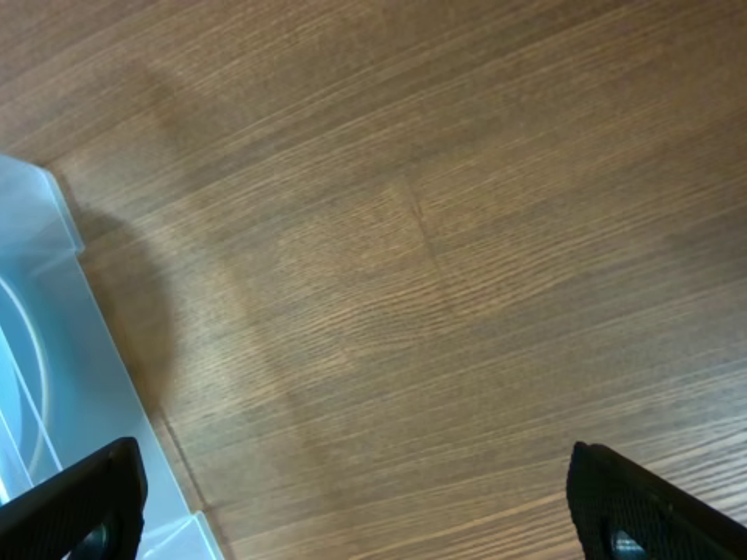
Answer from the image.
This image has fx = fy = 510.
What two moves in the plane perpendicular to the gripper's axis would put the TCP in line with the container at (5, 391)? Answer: left by 0.174 m and down by 0.077 m
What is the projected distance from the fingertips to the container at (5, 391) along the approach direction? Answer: 0.122 m
